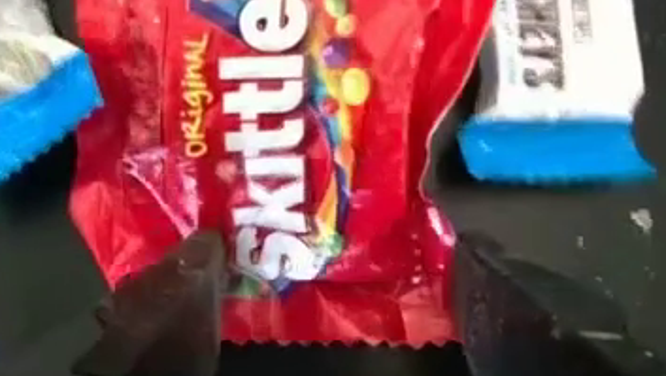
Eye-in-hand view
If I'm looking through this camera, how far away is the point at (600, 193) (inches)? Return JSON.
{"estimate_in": 4.4}
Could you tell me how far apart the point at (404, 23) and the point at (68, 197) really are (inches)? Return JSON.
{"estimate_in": 2.6}
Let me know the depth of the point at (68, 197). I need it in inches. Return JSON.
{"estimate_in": 4.2}
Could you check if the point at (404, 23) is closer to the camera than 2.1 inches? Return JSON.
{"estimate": false}
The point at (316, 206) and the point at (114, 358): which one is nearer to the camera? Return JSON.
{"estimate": "point at (114, 358)"}
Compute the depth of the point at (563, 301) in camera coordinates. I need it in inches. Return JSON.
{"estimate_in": 3.2}
